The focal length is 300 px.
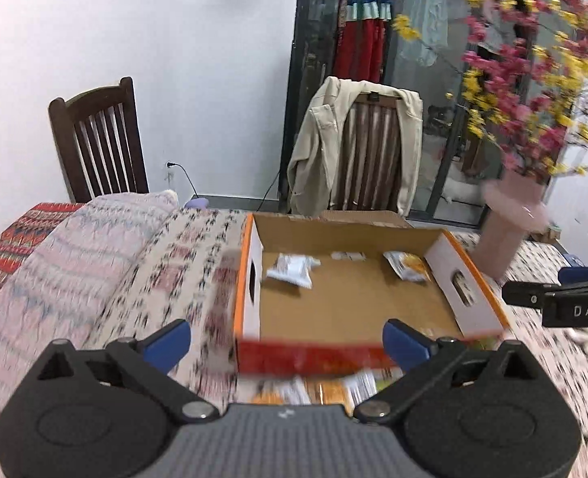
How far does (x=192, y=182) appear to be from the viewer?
178.4 cm

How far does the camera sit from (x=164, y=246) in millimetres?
460

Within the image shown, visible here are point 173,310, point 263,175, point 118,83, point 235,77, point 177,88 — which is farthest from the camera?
point 263,175

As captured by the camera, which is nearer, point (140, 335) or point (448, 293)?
point (140, 335)

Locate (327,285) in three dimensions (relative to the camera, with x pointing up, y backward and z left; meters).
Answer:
(-0.067, -0.430, -0.048)

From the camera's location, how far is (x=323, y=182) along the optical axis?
1.189m

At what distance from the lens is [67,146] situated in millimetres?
598

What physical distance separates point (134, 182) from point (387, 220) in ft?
3.303

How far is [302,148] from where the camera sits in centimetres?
115.3

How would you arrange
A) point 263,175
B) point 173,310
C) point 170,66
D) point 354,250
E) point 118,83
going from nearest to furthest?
1. point 173,310
2. point 354,250
3. point 118,83
4. point 170,66
5. point 263,175

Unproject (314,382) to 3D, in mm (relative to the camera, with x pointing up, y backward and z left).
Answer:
(-148, -290, -22)

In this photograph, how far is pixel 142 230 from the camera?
466 mm

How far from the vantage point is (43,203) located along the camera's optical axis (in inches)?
21.12

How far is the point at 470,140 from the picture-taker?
3.223 meters

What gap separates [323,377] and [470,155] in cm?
386.6

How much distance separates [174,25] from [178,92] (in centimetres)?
36.6

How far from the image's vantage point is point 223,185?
6.043 ft

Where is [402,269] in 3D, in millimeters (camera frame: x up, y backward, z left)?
(-47, -450, -168)

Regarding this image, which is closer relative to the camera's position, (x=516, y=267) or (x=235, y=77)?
(x=516, y=267)

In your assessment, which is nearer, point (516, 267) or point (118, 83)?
point (516, 267)

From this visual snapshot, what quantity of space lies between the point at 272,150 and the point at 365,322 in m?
1.559

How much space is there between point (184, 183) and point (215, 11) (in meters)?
1.016

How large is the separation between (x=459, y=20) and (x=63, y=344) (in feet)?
8.304
